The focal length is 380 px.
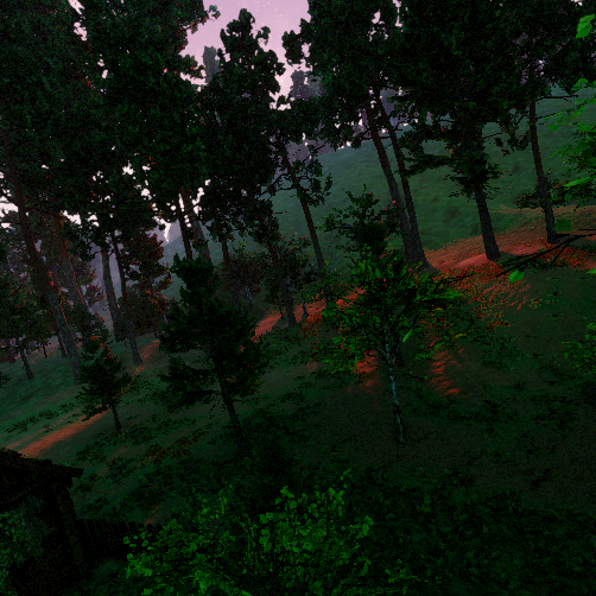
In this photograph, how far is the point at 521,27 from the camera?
28177mm

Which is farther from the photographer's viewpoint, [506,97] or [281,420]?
[506,97]

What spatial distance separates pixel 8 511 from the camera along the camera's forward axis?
1153 centimetres

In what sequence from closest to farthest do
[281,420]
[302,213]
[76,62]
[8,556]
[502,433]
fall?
[8,556], [502,433], [281,420], [76,62], [302,213]

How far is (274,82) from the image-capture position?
3864 centimetres

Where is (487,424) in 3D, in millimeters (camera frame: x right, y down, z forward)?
(7847, 5219, 15644)

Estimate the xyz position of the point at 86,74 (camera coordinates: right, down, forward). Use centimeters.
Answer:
(-2684, -2845, 4832)

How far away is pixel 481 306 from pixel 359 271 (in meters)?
14.3

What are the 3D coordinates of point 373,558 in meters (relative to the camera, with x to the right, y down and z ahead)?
(2.08, 7.13, 10.46)

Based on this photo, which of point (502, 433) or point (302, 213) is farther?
point (302, 213)

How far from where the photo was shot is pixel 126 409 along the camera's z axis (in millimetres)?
29457

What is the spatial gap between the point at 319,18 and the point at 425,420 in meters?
34.2

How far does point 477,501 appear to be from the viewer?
1193cm

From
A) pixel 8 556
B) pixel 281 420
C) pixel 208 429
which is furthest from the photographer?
pixel 208 429

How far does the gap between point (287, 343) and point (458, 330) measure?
14.2 metres

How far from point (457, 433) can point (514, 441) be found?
205cm

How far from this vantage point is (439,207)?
172 feet

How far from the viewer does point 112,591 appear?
11.7m

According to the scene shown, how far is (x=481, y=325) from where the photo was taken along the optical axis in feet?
78.0

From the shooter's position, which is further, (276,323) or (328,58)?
(276,323)

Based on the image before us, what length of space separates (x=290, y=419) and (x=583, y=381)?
1432cm

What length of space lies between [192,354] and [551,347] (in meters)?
30.9

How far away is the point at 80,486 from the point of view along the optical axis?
1828cm
